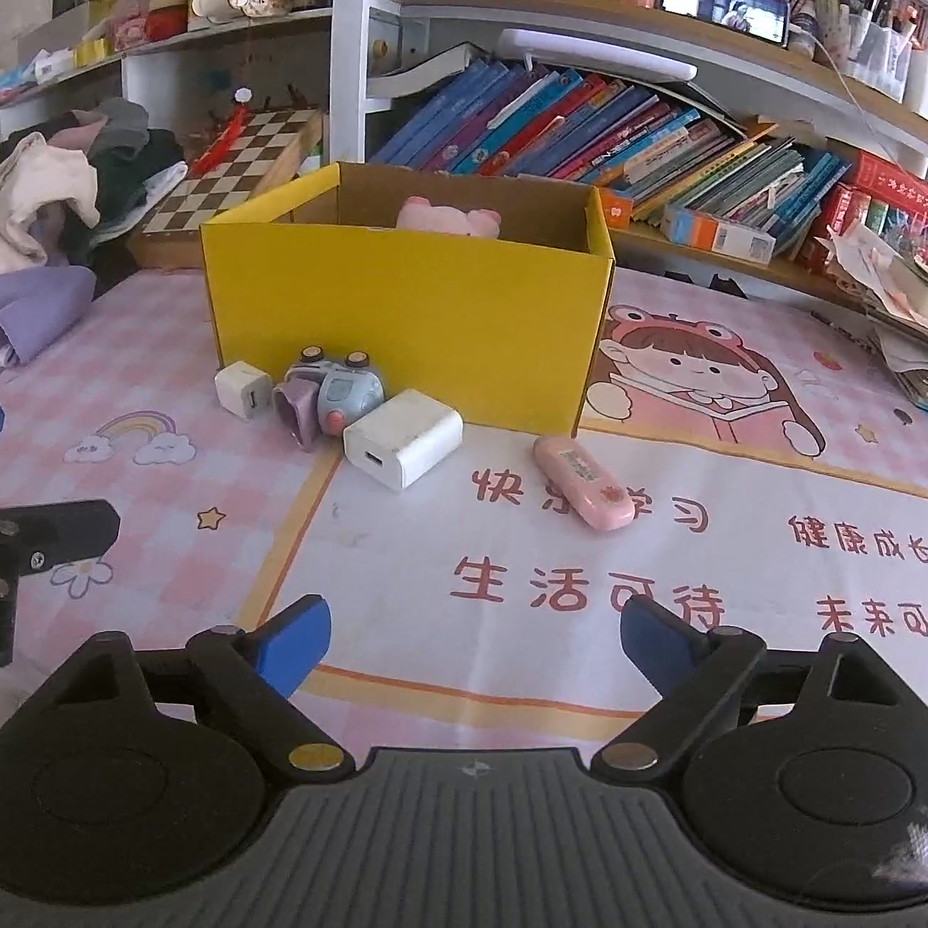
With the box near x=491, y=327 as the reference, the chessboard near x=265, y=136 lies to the left in the picture.
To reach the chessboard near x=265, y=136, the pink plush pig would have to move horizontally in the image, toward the left.
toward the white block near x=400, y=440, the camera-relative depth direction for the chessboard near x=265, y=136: closer
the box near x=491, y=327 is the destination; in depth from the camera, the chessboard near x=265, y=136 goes closer
